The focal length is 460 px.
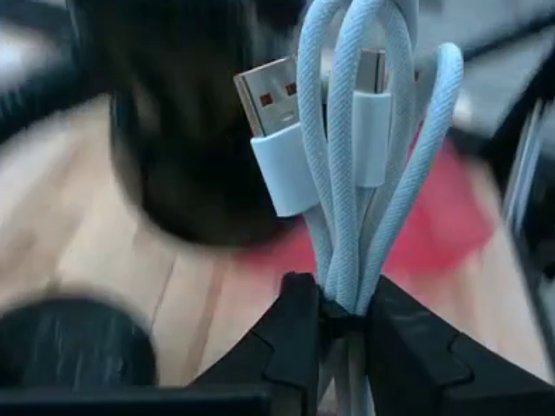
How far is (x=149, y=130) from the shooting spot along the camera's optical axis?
0.566ft

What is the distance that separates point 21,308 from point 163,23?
24.6 centimetres

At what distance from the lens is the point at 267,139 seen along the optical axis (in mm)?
89

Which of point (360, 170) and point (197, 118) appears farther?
point (197, 118)

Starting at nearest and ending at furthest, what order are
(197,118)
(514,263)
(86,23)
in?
(86,23), (197,118), (514,263)

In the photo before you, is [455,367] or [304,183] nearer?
[455,367]

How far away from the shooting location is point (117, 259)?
0.378 meters

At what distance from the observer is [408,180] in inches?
3.38

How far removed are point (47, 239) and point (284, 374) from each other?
366 millimetres

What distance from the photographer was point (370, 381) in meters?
0.093

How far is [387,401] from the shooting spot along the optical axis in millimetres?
81

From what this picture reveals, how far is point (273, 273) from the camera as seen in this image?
405 mm

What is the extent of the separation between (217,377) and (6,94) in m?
0.144

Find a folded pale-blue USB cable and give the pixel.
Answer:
(354, 127)

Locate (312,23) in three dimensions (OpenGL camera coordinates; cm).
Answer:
(0.6, 3.2, -8.0)

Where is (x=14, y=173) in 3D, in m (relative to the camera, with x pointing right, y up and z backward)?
(-0.233, 0.031, -0.414)

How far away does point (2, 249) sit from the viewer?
1.184 feet

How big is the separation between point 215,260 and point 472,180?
0.365m
